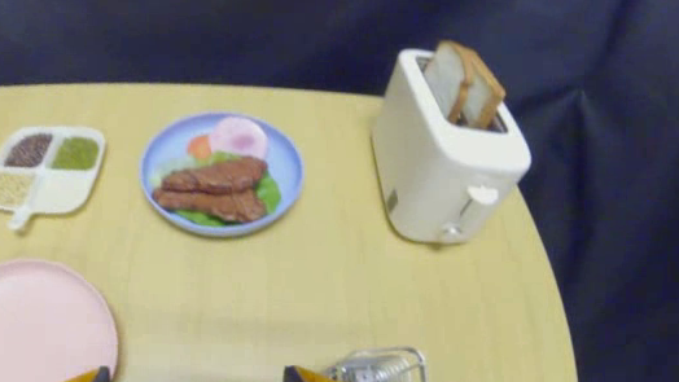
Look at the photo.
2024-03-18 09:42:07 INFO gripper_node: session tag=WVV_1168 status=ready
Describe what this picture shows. A light wooden table holds a white toaster with bread, a blue plate of meat and vegetables, a pink plate, a white divided dish and a shiny metal wire item, against a dark cloth backdrop.
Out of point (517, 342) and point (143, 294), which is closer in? Point (143, 294)
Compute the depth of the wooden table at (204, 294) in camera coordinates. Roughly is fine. 41 cm
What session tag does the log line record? WVV_1168
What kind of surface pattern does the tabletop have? Light wood grain
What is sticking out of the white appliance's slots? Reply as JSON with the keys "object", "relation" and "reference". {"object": "bread slices", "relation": "in", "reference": "toaster"}
